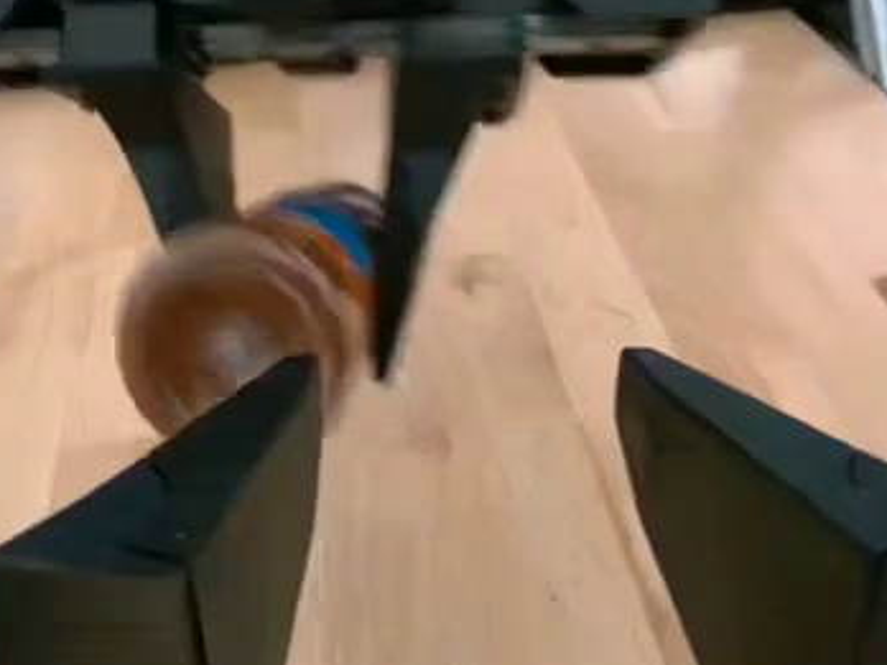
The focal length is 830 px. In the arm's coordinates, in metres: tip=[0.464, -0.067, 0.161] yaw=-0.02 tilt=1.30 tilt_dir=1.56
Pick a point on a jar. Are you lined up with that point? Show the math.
Jar: pixel (245, 296)
Going straight down, the gripper lands: below the image
Offset right in the image ≈ -0.037 m
Offset up in the image ≈ 0.037 m
Image right, in the arm's axes = (cos(yaw), sin(yaw)) = (cos(-0.02), sin(-0.02)) = (1.000, -0.020)
Image up, in the arm's axes = (-sin(yaw), cos(yaw)) = (0.020, 1.000)
Move = offset right × image right + offset up × image up = -0.037 × (1.000, -0.020) + 0.037 × (0.020, 1.000) = (-0.036, 0.038) m
New position = tip + move = (0.464, -0.067) + (-0.036, 0.038) = (0.428, -0.029) m
Length of the move = √((-0.036)² + 0.038²) = 0.052 m
Lined up (within 0.02 m)? 0.052 ≥ 0.02, so no
